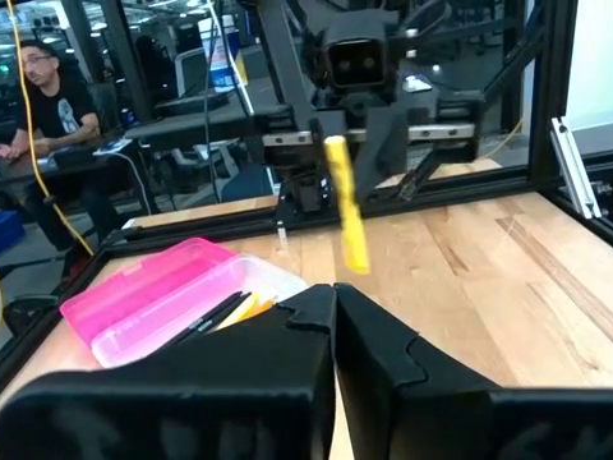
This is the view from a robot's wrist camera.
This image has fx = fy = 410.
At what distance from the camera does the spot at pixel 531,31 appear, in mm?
roughly 555 millimetres
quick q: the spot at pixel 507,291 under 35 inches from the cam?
yes
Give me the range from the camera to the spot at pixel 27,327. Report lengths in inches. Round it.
roughly 21 inches
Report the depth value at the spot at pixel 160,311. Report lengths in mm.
roughly 476 millimetres
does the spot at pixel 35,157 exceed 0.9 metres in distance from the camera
yes
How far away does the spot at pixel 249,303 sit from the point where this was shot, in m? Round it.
roughly 0.50 metres
